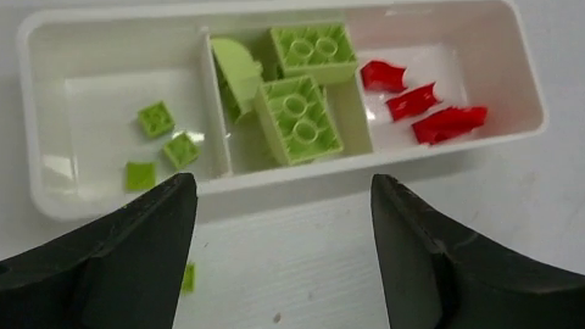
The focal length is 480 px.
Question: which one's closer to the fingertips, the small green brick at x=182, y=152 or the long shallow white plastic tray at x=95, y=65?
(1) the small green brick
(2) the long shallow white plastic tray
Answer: 1

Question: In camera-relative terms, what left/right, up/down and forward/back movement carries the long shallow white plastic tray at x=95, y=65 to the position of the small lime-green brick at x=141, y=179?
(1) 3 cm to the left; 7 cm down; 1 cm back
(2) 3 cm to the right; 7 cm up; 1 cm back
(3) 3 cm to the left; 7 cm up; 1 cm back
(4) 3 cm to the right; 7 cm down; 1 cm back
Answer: 4

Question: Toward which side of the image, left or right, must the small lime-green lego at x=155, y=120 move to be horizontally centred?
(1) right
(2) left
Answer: 1

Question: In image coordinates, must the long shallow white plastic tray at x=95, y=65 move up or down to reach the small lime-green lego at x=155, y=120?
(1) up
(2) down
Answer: 2

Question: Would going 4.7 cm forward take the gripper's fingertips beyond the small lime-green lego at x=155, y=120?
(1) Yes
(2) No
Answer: 2

